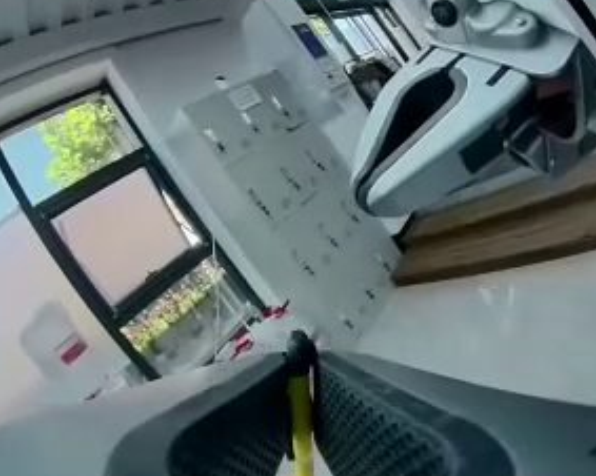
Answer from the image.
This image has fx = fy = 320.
depth of point (13, 234)	1.63 metres
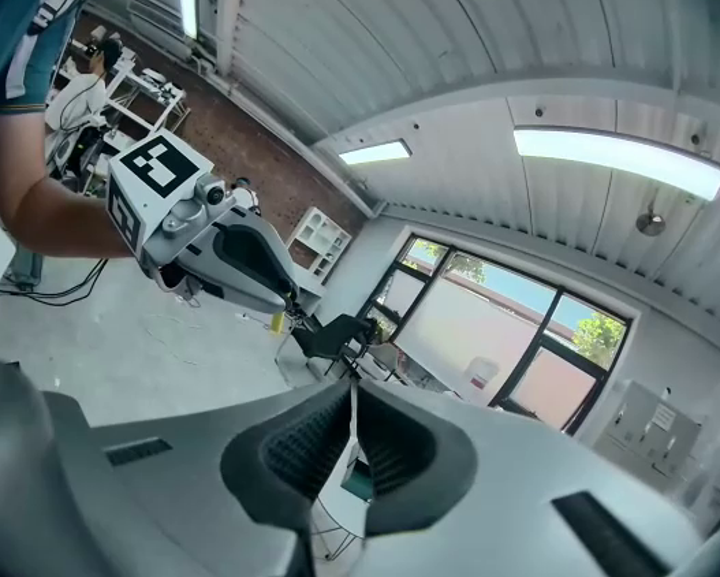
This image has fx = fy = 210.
depth of point (258, 93)	2.12 metres
